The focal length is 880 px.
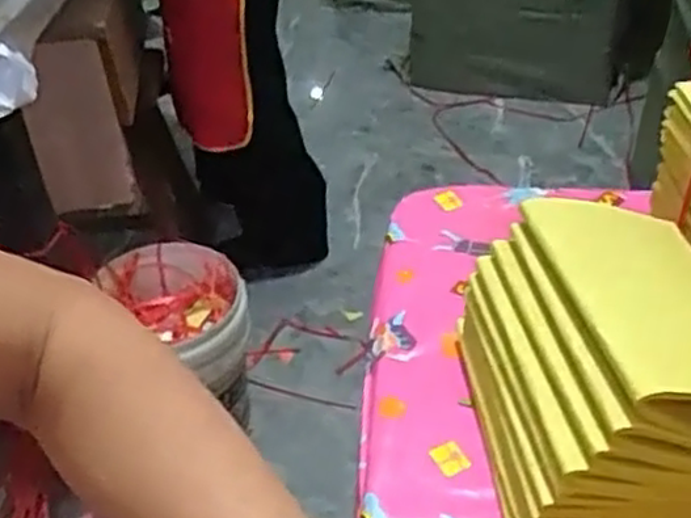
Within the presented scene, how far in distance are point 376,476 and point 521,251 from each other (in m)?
0.15

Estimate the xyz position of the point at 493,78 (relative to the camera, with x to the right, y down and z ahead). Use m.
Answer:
(0.392, -0.478, 2.302)

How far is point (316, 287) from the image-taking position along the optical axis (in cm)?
175.8

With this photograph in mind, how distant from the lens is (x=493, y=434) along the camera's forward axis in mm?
495

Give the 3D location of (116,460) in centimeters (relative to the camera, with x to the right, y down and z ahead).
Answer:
(-8.0, 7.0, 31.2)

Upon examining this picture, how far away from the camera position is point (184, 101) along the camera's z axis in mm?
1673

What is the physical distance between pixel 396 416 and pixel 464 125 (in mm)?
1609

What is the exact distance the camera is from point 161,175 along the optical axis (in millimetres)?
1815

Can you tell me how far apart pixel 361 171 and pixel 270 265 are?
0.39 meters

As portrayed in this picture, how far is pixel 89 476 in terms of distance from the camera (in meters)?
0.32

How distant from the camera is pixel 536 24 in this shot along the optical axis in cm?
206.4

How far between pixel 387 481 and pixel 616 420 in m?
0.15

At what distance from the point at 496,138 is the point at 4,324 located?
6.171 feet

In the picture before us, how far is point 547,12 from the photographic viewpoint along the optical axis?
201.0 cm

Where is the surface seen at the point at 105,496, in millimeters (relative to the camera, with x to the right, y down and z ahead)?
(-85, 84, 317)

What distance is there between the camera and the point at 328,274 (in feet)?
5.75

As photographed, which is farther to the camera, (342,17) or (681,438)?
(342,17)

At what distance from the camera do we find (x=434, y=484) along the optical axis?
497mm
